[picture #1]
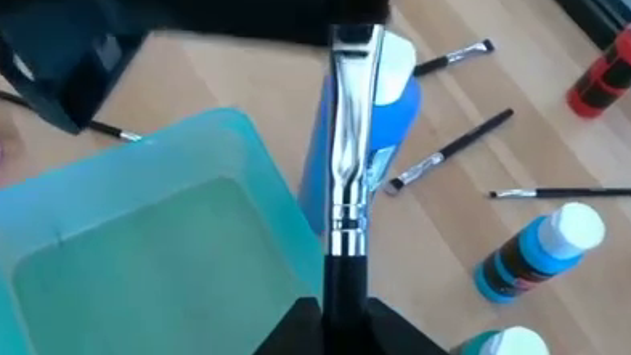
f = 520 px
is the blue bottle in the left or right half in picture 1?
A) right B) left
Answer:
A
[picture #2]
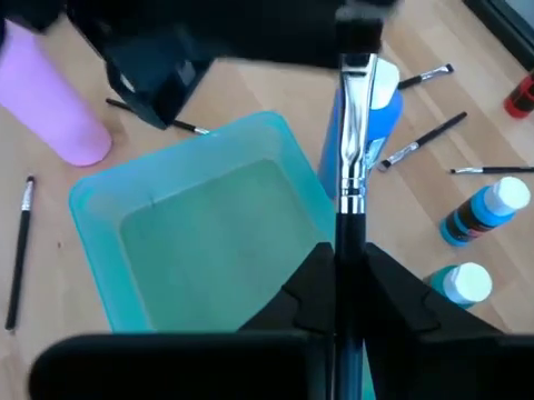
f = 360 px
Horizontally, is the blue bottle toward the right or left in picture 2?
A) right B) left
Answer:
A
